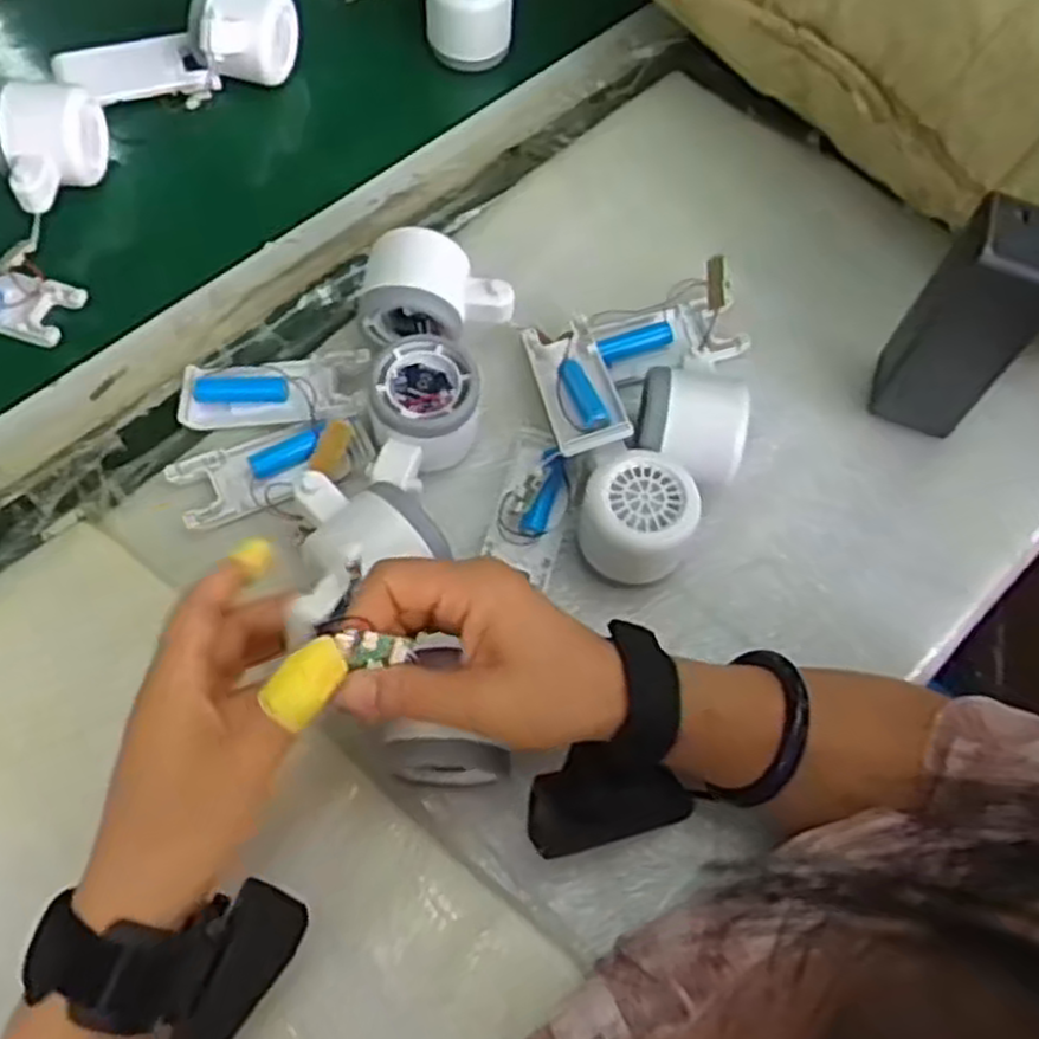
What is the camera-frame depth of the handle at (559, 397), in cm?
52.2
